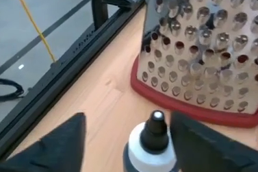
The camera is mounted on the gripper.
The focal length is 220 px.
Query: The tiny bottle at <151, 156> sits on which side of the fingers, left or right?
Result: right
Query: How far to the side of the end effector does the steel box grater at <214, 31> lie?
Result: 7.5 centimetres to the right
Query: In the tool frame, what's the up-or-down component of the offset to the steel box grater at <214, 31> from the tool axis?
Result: 3.2 centimetres up
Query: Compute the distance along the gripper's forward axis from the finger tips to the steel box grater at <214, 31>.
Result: 8.1 centimetres
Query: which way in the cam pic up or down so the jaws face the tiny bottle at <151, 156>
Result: down
